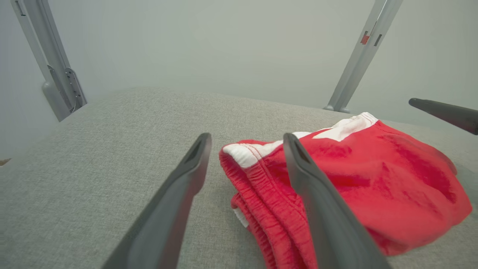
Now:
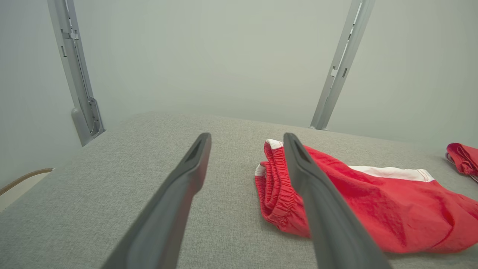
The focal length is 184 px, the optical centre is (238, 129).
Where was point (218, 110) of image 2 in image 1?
[219, 84]
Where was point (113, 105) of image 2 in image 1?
[95, 77]
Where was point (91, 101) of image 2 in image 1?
[68, 73]
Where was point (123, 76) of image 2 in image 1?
[102, 40]
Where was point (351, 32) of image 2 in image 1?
out of view
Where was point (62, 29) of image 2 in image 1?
out of view
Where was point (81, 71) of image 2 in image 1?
[51, 35]
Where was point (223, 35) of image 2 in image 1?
out of view
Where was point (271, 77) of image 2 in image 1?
[286, 43]
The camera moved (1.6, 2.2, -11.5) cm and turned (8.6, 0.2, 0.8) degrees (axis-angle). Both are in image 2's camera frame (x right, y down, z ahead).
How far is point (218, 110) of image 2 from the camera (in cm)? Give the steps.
Same point in image 1: (219, 84)
Lens distortion: small
Corrected for the turn = (219, 84) rotated by (-8.6, -0.2, -0.8) degrees = (218, 113)
Parallax in y = 113 - 110 = 3 px, too small to triangulate
Depth by eye ~ 79.8 cm
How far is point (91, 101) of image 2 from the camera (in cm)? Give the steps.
Same point in image 1: (68, 73)
Lens distortion: too large to triangulate
Depth by eye ~ 77.7 cm
